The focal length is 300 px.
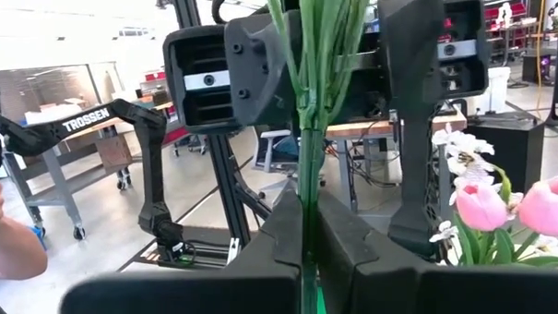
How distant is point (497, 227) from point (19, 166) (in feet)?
13.008

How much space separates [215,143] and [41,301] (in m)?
2.382

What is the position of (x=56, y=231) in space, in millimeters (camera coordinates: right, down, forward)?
(-2405, 804, 3160)

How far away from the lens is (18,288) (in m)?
2.288

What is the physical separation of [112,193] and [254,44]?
4.502 meters

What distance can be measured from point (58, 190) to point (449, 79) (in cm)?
344.6

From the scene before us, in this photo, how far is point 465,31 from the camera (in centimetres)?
17.7

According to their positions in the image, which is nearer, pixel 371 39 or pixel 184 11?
pixel 371 39

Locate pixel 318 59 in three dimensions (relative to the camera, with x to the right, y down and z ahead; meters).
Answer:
(0.013, -0.031, 0.097)

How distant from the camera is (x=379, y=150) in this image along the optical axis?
2.992 metres

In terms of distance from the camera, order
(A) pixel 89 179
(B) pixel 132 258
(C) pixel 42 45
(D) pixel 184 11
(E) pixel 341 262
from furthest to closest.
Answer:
(C) pixel 42 45
(A) pixel 89 179
(B) pixel 132 258
(D) pixel 184 11
(E) pixel 341 262

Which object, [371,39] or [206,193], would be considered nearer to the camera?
[371,39]

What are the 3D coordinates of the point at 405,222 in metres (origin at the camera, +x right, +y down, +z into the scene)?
(0.220, 0.113, 0.526)

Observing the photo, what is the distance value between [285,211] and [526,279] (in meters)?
0.057

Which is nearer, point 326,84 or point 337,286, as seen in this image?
point 337,286

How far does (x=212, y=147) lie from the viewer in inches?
24.00

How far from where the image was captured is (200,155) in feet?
16.526

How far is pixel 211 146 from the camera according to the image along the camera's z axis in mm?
609

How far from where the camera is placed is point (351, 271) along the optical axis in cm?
6.0

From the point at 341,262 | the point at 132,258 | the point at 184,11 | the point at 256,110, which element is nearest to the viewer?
the point at 341,262

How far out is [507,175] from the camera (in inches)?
85.94

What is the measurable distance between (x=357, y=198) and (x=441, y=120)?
2.895 ft

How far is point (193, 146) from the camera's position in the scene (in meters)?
5.172
